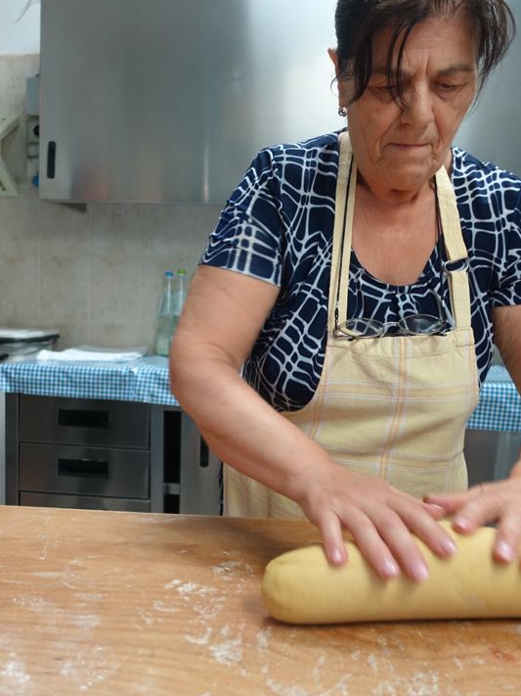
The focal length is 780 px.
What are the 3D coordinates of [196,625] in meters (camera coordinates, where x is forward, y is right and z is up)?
(0.70, -0.06, -0.25)

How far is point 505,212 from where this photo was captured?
3.42 ft

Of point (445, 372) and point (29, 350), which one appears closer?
point (445, 372)

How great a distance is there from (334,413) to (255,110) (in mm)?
1824

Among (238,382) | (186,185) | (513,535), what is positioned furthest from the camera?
(186,185)

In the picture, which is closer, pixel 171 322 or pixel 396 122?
pixel 396 122

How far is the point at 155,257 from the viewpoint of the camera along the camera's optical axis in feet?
10.2

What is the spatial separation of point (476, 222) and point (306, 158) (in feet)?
0.80

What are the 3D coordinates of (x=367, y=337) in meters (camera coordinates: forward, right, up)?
(1.03, 0.14, 0.01)

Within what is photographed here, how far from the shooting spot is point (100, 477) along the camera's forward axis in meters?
2.60

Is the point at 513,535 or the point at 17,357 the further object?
the point at 17,357

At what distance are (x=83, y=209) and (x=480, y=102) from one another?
1563 mm

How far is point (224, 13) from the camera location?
260 cm

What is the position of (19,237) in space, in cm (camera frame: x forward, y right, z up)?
(317, -98, 45)

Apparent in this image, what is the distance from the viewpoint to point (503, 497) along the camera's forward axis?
0.79 m

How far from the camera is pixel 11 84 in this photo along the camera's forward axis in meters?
3.10

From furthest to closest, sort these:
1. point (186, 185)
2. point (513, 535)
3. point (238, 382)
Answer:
point (186, 185), point (238, 382), point (513, 535)

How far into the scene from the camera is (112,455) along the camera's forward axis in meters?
2.58

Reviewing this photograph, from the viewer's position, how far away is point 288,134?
2656 millimetres

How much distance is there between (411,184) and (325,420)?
1.09 feet

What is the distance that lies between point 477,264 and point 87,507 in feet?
6.24

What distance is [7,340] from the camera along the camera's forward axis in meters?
2.67

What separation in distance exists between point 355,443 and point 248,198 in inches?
14.1
